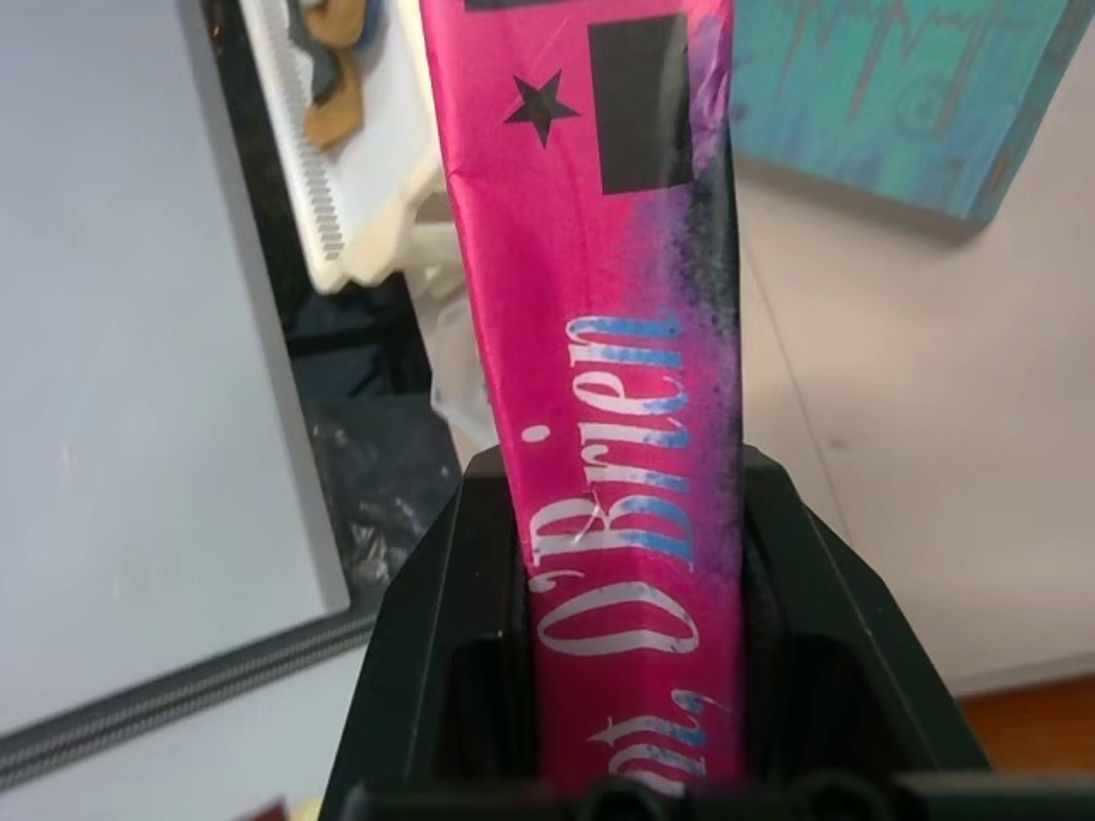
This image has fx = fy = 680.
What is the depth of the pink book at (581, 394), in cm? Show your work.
Physical span ≈ 2.3 cm
Opposite edges: (489, 397), (740, 391)
Span in pixels = √((740 − 489)² + (397 − 391)²) = 251 px
Distance = focal length × physical span / span in pixels = 680 × 2.3 / 251 = 6.2 cm
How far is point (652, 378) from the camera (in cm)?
6.2
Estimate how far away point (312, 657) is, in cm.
68.4
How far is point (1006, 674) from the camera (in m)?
0.30
